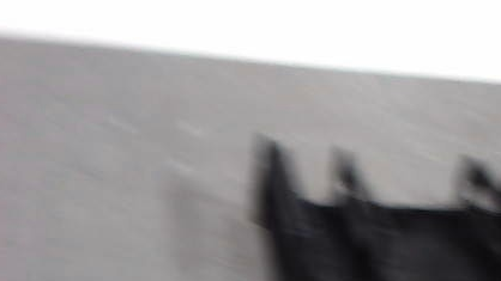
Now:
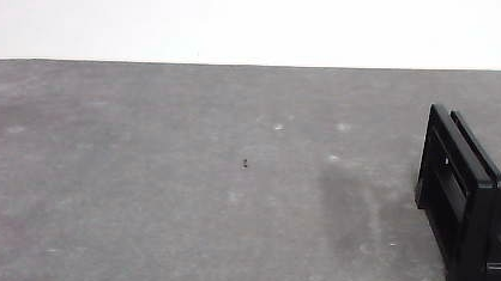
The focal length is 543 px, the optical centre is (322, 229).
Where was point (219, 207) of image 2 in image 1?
[62, 226]
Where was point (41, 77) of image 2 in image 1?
out of view
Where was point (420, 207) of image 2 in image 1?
[259, 224]
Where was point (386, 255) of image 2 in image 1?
[225, 276]
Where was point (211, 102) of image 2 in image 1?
[50, 92]
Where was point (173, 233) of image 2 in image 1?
[12, 258]
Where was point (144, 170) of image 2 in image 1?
out of view
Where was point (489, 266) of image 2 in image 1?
out of view
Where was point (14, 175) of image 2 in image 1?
out of view
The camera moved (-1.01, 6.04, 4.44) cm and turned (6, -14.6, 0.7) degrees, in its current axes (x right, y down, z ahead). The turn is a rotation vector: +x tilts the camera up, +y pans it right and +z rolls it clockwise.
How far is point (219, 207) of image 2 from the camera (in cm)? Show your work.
Match in image 1: (62, 226)
Lens distortion: small
Without the rotation = (62, 226) rotated by (-6, 14.6, -0.7) degrees = (216, 283)
Shift in y = 283 - 207 = 76 px
Pixels from centre = 283 - 229 = 54 px
Depth = (focal length * move down - pixels from centre * move ahead) / shift = (543 * 6.04 - 54 * 4.44) / 76 = (3279.72 - 239.76) / 76 = 3039.96 / 76 = 40.0 cm
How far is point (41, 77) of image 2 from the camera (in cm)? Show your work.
Match in image 1: out of view, so can't triangulate
Estimated depth ~ 62.5 cm
